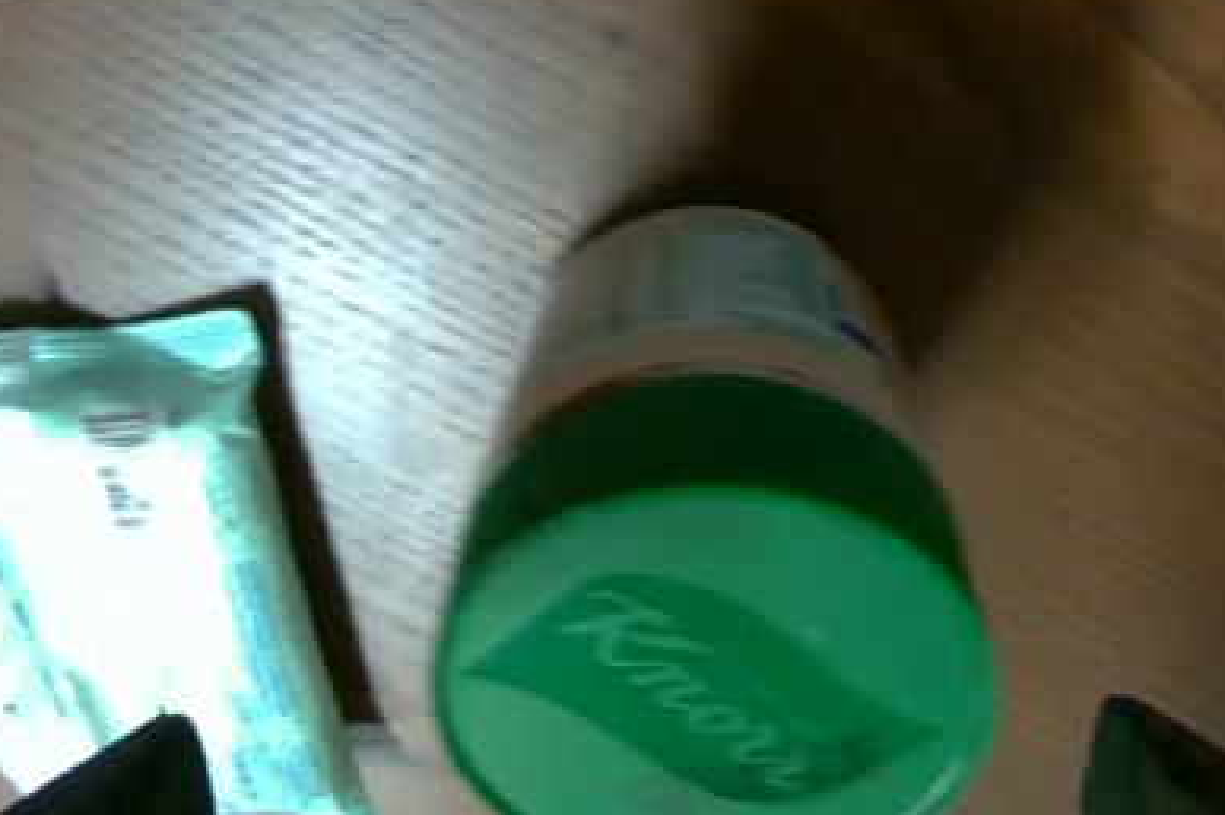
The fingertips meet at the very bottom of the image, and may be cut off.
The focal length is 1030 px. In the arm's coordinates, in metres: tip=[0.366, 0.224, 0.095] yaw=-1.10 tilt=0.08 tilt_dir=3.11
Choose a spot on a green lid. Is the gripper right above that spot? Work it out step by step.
Green lid: at (718, 683)
Spot straight below the gripper: (636, 638)
Error right in the picture ~ 0.009 m
Error up in the picture ~ -0.007 m
Picture right, in the arm's axes = (cos(yaw), sin(yaw)) = (cos(-1.10), sin(-1.10)) = (0.454, -0.891)
Picture up, in the arm's axes = (-sin(yaw), cos(yaw)) = (0.891, 0.454)
Move = error right * picture right + error up * picture up = 0.009 * (0.454, -0.891) + (-0.007) * (0.891, 0.454) = (-0.002, -0.011) m
New position = tip + move = (0.366, 0.224) + (-0.002, -0.011) = (0.364, 0.213) m
Length of the move = sqrt((-0.002)**2 + (-0.011)**2) = 0.011 m
Lined up (within 0.02 m)? 0.011 < 0.02, so yes
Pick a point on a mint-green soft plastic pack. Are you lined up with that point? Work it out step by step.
Mint-green soft plastic pack: at (55, 455)
Spot straight below the gripper: (636, 638)
Error right in the picture ~ -0.111 m
Error up in the picture ~ -0.021 m (as if seen from straight overhead; perspective puts the point's pixel above the landing spot)
Picture right, in the arm's axes = (cos(yaw), sin(yaw)) = (cos(-1.10), sin(-1.10)) = (0.454, -0.891)
Picture up, in the arm's axes = (-sin(yaw), cos(yaw)) = (0.891, 0.454)
Move = error right * picture right + error up * picture up = -0.111 * (0.454, -0.891) + (-0.021) * (0.891, 0.454) = (-0.069, 0.089) m
New position = tip + move = (0.366, 0.224) + (-0.069, 0.089) = (0.297, 0.313) m
Length of the move = sqrt((-0.069)**2 + 0.089**2) = 0.113 m
Lined up (within 0.02 m)? 0.113 >= 0.02, so no
